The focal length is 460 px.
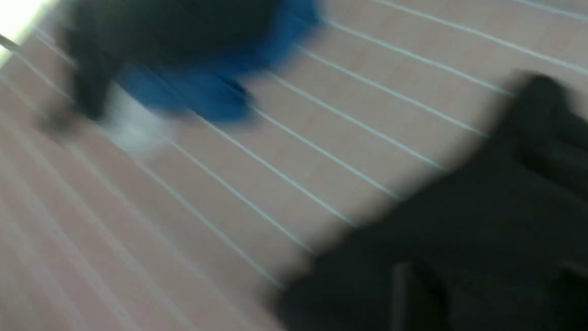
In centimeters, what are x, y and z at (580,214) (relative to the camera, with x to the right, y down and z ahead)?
(17.2, 2.9, 27.2)

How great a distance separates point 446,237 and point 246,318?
6.82 inches

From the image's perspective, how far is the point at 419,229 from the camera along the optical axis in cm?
31.5

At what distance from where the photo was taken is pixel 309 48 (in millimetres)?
426

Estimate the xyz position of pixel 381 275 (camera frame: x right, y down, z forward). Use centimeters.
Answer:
(6.1, 7.7, 32.1)

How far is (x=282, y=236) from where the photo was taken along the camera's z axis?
381 mm

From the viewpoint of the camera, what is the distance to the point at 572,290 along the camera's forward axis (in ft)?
0.311

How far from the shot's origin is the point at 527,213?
0.920 ft

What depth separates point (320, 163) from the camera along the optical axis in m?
0.387

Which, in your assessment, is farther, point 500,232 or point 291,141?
point 291,141

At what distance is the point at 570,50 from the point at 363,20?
0.546 ft

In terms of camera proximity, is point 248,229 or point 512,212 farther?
point 248,229

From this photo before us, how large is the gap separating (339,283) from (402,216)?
0.220 feet

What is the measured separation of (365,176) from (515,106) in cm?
11.9

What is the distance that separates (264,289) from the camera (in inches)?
14.69

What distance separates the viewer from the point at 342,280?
0.338 m

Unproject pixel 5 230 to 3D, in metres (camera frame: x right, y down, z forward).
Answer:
(-0.308, 0.069, 0.510)

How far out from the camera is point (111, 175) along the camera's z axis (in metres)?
0.474

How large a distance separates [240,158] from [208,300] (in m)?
0.126

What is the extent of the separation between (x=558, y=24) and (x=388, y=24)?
0.426ft

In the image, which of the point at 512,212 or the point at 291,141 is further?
the point at 291,141
